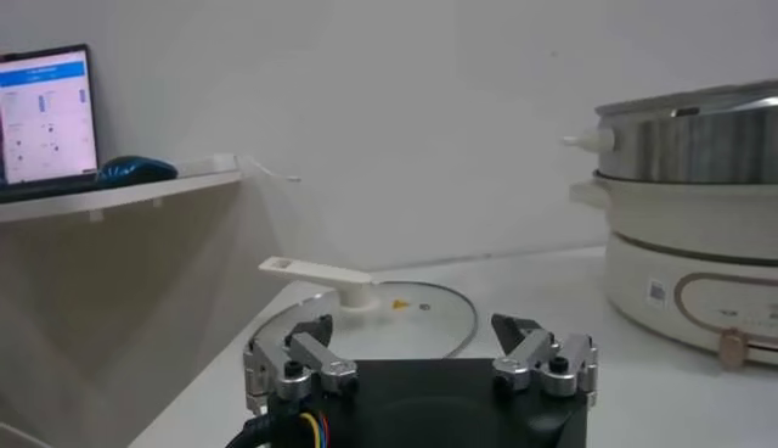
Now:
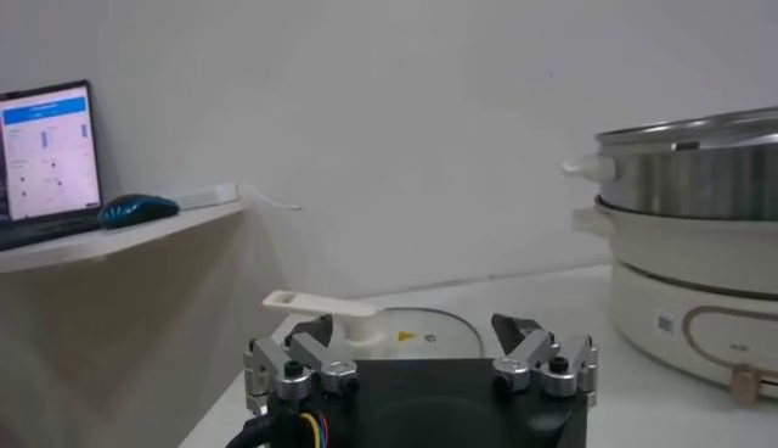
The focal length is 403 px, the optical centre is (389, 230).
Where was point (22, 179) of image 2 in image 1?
[18, 143]
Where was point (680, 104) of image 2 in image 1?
[682, 86]
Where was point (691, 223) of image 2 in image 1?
[687, 189]
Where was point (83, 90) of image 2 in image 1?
[82, 55]
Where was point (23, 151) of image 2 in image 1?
[20, 115]
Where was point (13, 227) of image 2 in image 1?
[10, 189]
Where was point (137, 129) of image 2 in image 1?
[137, 96]
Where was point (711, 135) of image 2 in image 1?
[711, 101]
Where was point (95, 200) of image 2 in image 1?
[92, 166]
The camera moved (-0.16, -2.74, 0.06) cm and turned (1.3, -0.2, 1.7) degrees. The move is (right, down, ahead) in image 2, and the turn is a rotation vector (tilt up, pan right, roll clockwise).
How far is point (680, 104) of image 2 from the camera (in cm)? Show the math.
Same point in image 1: (682, 86)
Lens distortion: small
Without the rotation = (682, 86) rotated by (-1.3, 0.2, -1.7) degrees = (678, 87)
Parallax in y = 87 − 104 = -17 px
Pixels from centre = 87 − 230 = -143 px
Depth = (focal length × move down − pixels from centre × move ahead) ÷ parallax = (403 × (-2.74) − (-143) × 0.06) ÷ (-17) = (-1104.22 − (-8.58)) ÷ (-17) = -1095.64 ÷ (-17) = 64.4 cm
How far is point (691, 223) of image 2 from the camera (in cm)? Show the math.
Same point in image 1: (687, 189)
Lens distortion: small
Without the rotation = (687, 189) rotated by (-1.3, 0.2, -1.7) degrees = (687, 189)
Parallax in y = 189 − 223 = -34 px
Pixels from centre = 189 − 230 = -41 px
Depth = (focal length × move down − pixels from centre × move ahead) ÷ parallax = (403 × (-2.74) − (-41) × 0.06) ÷ (-34) = (-1104.22 − (-2.46)) ÷ (-34) = -1101.76 ÷ (-34) = 32.4 cm
